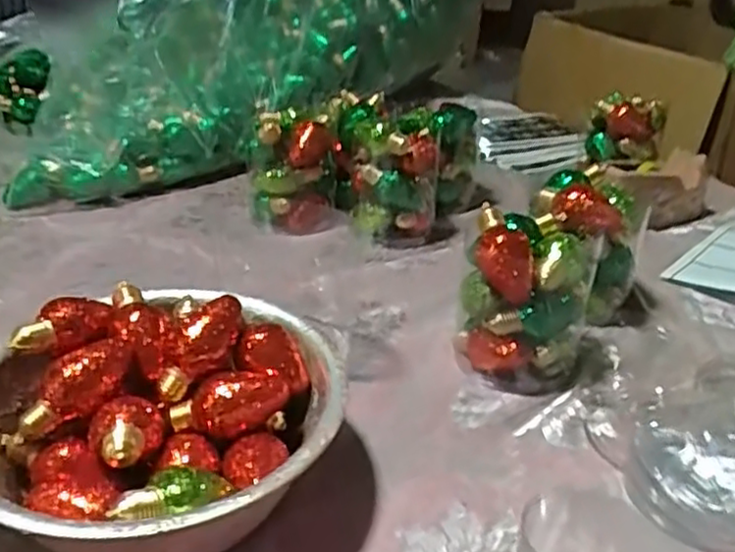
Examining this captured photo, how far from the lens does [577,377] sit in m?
0.727

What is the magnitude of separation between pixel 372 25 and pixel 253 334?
1.183 m

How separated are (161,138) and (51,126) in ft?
0.719

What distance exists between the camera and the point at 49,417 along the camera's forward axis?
528 mm

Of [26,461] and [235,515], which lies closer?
[235,515]

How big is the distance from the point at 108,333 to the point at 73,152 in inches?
22.46

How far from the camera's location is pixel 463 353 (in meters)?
0.743

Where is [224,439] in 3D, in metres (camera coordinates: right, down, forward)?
(-0.110, 0.126, 0.539)

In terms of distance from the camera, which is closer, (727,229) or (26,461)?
(26,461)

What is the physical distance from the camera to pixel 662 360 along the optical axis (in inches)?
30.02

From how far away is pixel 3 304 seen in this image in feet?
2.757

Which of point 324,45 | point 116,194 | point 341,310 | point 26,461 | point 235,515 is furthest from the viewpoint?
point 324,45

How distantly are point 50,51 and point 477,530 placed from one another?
1.283 m

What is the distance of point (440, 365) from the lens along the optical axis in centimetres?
73.7

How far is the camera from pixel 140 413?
1.723 feet

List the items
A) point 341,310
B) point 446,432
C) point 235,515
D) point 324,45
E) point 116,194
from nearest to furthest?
point 235,515
point 446,432
point 341,310
point 116,194
point 324,45

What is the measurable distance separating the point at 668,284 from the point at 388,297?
0.387 m

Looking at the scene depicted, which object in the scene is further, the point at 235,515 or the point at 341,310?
the point at 341,310

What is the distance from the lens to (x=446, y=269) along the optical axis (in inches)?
36.14

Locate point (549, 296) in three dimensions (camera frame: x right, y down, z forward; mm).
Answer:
(176, 20, 680)

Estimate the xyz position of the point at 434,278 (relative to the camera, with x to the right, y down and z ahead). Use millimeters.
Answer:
(86, 3, 908)

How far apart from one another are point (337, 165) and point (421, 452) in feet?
1.836

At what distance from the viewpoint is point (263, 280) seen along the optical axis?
81.2 cm
